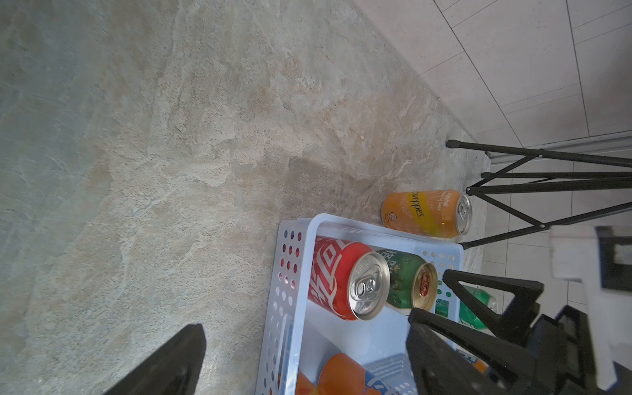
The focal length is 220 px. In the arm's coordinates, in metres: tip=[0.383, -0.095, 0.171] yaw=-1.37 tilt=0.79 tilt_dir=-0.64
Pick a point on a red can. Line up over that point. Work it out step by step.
Red can: pixel (350, 280)
Spot straight below the gripper: (212, 264)
Error right in the image ≈ 0.071 m
Error up in the image ≈ -0.001 m
Image right, in the arm's axes = (cos(yaw), sin(yaw)) = (cos(-1.37), sin(-1.37)) = (0.199, -0.980)
Image up, in the arm's axes = (-sin(yaw), cos(yaw)) = (0.980, 0.199)
Move = error right × image right + error up × image up = 0.071 × (0.199, -0.980) + (-0.001) × (0.980, 0.199) = (0.013, -0.070) m
Target = tip + move = (0.383, -0.095) + (0.013, -0.070) = (0.396, -0.165) m
Length of the move = √(0.013² + (-0.070)²) = 0.071 m
Lined up before the move (within 0.02 m)? 0.071 ≥ 0.02, so no
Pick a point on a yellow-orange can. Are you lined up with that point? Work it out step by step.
Yellow-orange can: pixel (429, 213)
Spot straight below the gripper: (212, 264)
Error right in the image ≈ 0.260 m
Error up in the image ≈ 0.047 m
Image right, in the arm's axes = (cos(yaw), sin(yaw)) = (cos(-1.37), sin(-1.37)) = (0.199, -0.980)
Image up, in the arm's axes = (-sin(yaw), cos(yaw)) = (0.980, 0.199)
Move = error right × image right + error up × image up = 0.260 × (0.199, -0.980) + 0.047 × (0.980, 0.199) = (0.098, -0.245) m
Target = tip + move = (0.383, -0.095) + (0.098, -0.245) = (0.481, -0.340) m
Length of the move = √(0.098² + (-0.245)²) = 0.264 m
Lined up (within 0.02 m)? 0.264 ≥ 0.02, so no
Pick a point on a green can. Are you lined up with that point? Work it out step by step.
Green can: pixel (413, 275)
Spot straight below the gripper: (212, 264)
Error right in the image ≈ 0.166 m
Error up in the image ≈ -0.012 m
Image right, in the arm's axes = (cos(yaw), sin(yaw)) = (cos(-1.37), sin(-1.37)) = (0.199, -0.980)
Image up, in the arm's axes = (-sin(yaw), cos(yaw)) = (0.980, 0.199)
Move = error right × image right + error up × image up = 0.166 × (0.199, -0.980) + (-0.012) × (0.980, 0.199) = (0.021, -0.165) m
Target = tip + move = (0.383, -0.095) + (0.021, -0.165) = (0.404, -0.260) m
Length of the move = √(0.021² + (-0.165)²) = 0.166 m
Lined up (within 0.02 m)? 0.166 ≥ 0.02, so no
